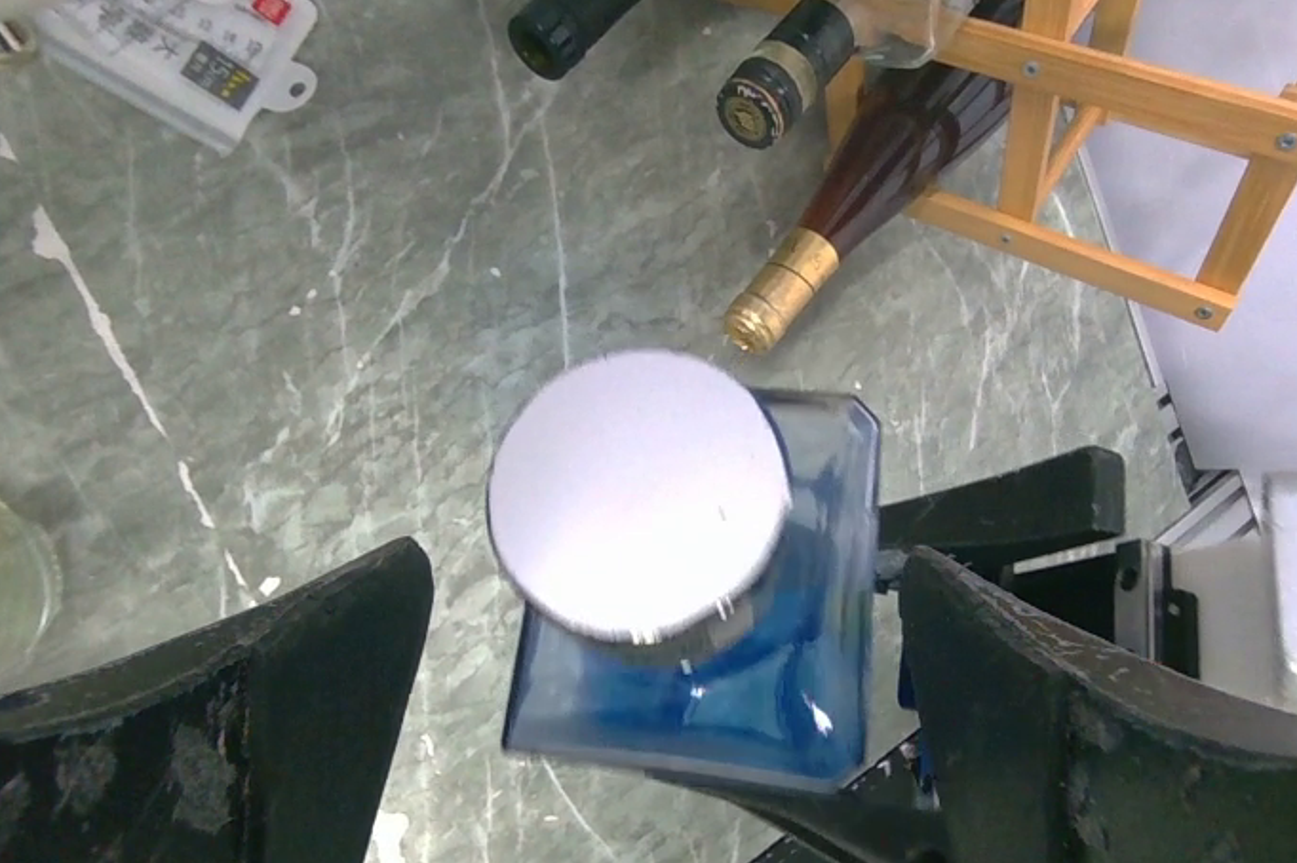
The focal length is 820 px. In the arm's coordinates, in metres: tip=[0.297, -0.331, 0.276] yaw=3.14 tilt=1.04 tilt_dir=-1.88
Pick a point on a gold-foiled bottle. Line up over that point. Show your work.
Gold-foiled bottle: pixel (930, 115)
Going straight down, the gripper lands at: (420, 532)
Gap right in the picture ≈ 0.225 m
Gap up in the picture ≈ 0.214 m
Picture right, in the arm's axes = (cos(yaw), sin(yaw)) = (cos(3.14), sin(3.14)) = (-1.000, 0.002)
Picture up, in the arm's axes = (-sin(yaw), cos(yaw)) = (-0.002, -1.000)
Move = gap right × picture right + gap up × picture up = 0.225 × (-1.000, 0.002) + 0.214 × (-0.002, -1.000) = (-0.225, -0.214) m
New position = tip + move = (0.297, -0.331) + (-0.225, -0.214) = (0.072, -0.545) m
Length of the move = √((-0.225)² + (-0.214)²) = 0.311 m
Lined up before the move (within 0.02 m)? 0.311 ≥ 0.02, so no
